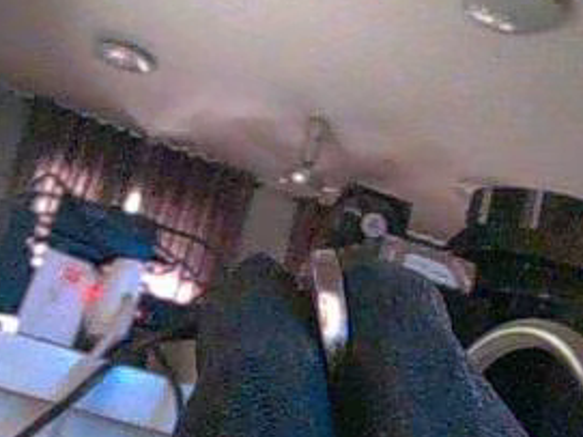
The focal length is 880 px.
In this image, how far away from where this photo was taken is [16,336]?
52.1 centimetres

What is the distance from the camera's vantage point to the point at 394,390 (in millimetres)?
72

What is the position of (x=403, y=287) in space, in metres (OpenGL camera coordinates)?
(0.011, -0.007, -0.086)

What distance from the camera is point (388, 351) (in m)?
0.077

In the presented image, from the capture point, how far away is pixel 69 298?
56.3 cm

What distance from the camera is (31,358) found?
52.1 cm

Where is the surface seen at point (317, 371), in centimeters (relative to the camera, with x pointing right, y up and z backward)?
(0.2, -1.3, -7.6)

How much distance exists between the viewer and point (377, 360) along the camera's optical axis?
0.076 meters

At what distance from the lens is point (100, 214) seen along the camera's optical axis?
0.593 m

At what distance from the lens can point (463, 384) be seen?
7.3 cm

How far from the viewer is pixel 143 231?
1.929 ft
